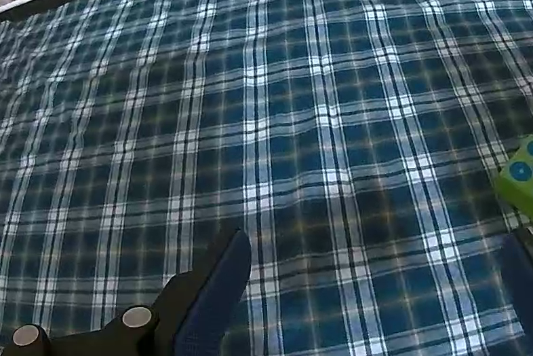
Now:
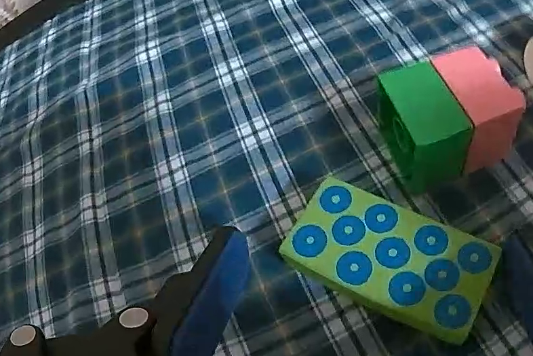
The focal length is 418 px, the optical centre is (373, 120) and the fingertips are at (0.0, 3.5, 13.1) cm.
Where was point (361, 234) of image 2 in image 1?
out of view
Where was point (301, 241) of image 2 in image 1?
[515, 170]
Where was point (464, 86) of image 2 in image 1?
out of view
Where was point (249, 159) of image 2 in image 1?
[465, 112]
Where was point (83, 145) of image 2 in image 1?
[314, 68]
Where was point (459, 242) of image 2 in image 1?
out of view
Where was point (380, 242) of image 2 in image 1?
out of view
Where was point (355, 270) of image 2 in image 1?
out of view
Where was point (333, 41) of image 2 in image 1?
[524, 48]
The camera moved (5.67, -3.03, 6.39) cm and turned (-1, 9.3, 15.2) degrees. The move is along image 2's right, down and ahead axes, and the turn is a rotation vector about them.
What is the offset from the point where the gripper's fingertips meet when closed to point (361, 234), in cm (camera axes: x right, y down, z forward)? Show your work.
In image 1: out of view, so can't triangulate
Depth ≈ 11.8 cm
Right of the camera = (x − centre x) × depth / focal length = (361 − 373) × 11.8 / 418 = -0.3 cm
Down from the camera = (y − centre y) × depth / focal length = (234 − 120) × 11.8 / 418 = 3.2 cm
Offset = (right, down, depth) − fingertips = (-0.3, 3.2, 11.8) − (0.0, 3.5, 13.1) = (-0.3, -0.3, -1.3) cm
Between the fingers? yes
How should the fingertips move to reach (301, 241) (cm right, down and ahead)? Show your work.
In image 1: (515, 170)
Lens distortion: too large to triangulate
Depth ≈ 11.7 cm
Right of the camera = (x − centre x) × depth / focal length = (301 − 373) × 11.7 / 418 = -2.0 cm
Down from the camera = (y − centre y) × depth / focal length = (241 − 120) × 11.7 / 418 = 3.4 cm
Offset = (right, down, depth) − fingertips = (-2.0, 3.4, 11.7) − (0.0, 3.5, 13.1) = (-2.0, -0.1, -1.4) cm
Between the fingers? maybe
